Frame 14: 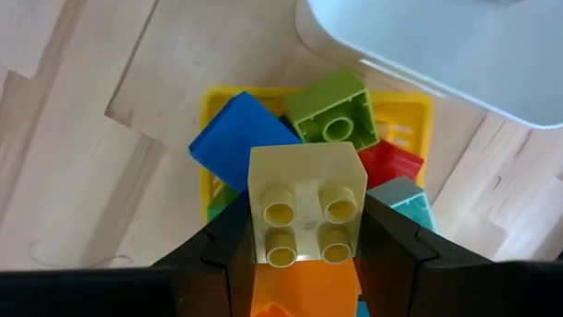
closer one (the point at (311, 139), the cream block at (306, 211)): The cream block at (306, 211)
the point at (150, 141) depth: 0.192 m
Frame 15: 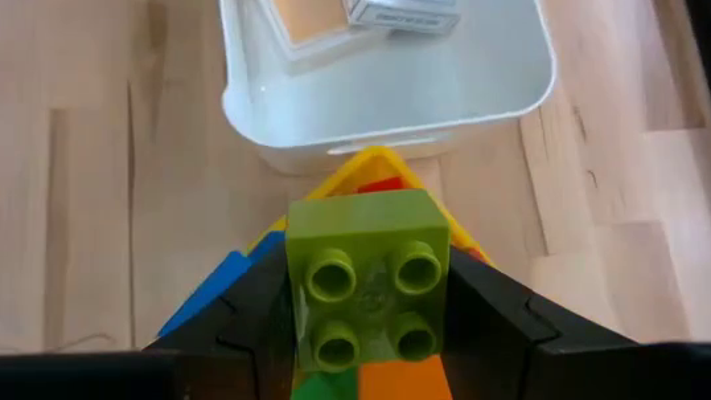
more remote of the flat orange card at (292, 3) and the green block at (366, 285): The flat orange card
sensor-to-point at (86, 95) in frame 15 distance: 0.235 m
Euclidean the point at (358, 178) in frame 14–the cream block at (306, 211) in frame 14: 0.017 m
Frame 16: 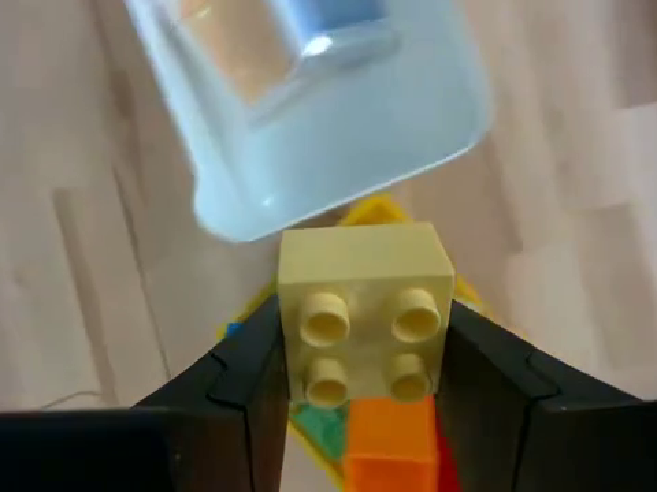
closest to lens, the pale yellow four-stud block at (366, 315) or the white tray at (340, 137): The pale yellow four-stud block
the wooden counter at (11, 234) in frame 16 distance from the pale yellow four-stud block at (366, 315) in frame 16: 0.290 m
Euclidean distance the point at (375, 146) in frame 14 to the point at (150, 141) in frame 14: 0.139 m
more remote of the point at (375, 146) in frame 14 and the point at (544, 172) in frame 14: The point at (544, 172) in frame 14
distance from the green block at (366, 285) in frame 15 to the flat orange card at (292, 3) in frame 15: 0.198 m
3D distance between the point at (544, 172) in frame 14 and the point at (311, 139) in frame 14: 0.217 m
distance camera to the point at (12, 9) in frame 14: 0.167 m
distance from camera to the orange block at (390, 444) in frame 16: 0.161 m
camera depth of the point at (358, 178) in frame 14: 0.080 m
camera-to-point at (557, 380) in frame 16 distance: 0.064 m
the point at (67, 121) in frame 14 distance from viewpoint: 0.184 m
